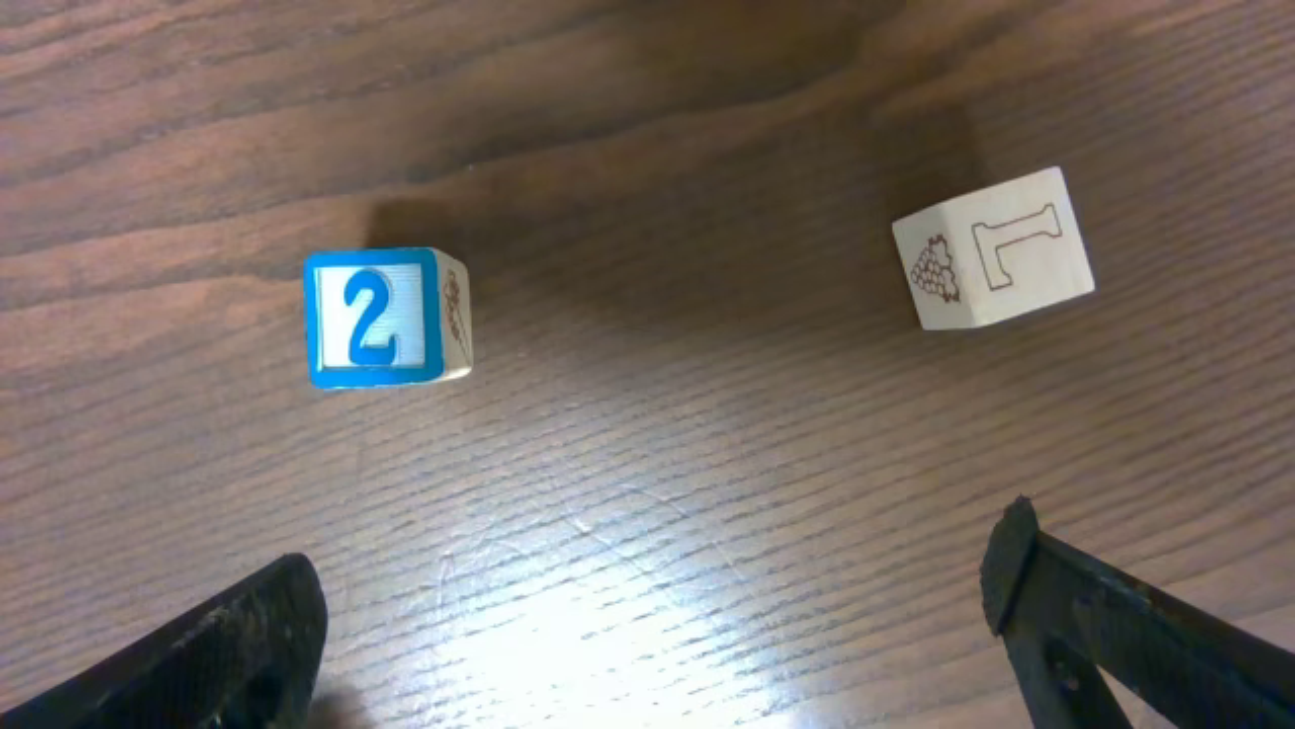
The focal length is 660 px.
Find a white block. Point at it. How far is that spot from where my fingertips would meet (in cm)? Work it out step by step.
Where the fingertips would meet: pixel (639, 603), depth: about 9.5 cm
White block: pixel (992, 246), depth: about 15.0 cm
Forward = object depth - fingertip depth = 15.0 - 9.5 = 5.5 cm
Right of the fingertips: about 8.1 cm
Down from the fingertips: about -6.2 cm
Distance = sqrt(forward^2 + right^2 + down^2) = sqrt(5.5^2 + 8.1^2 + (-6.2)^2) = 11.6 cm
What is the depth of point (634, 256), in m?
0.177
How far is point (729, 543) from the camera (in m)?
0.179
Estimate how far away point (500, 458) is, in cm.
17.7
